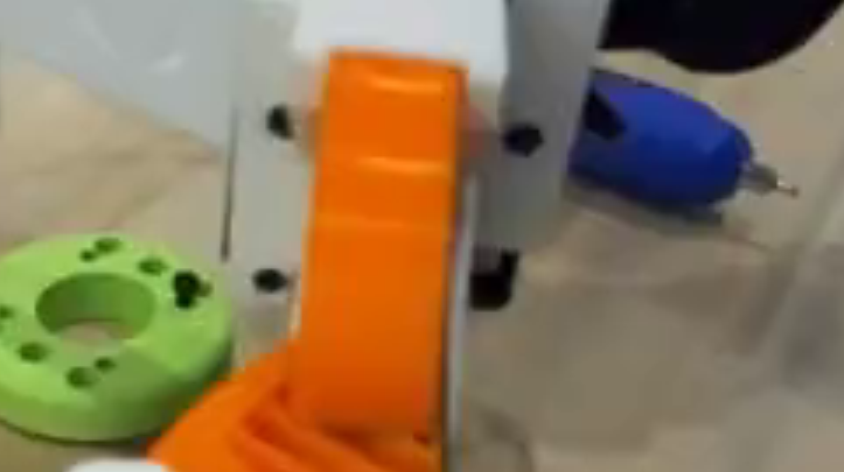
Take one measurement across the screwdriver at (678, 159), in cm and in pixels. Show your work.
Physical size: about 4.7 cm
Edges: (662, 207), (699, 98)
Size in pixels = sqrt((699 - 662)^2 + (207 - 98)^2) = 115 px
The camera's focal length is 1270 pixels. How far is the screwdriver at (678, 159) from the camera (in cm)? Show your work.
Distance from the camera = focal length * physical size / size in pixels = 1270 * 4.7 / 115 = 51.9 cm
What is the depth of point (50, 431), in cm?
38.2
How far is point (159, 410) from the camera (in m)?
0.390
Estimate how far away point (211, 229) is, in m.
0.489
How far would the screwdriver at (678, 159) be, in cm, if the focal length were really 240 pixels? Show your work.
Distance from the camera = focal length * physical size / size in pixels = 240 * 4.7 / 115 = 9.8 cm
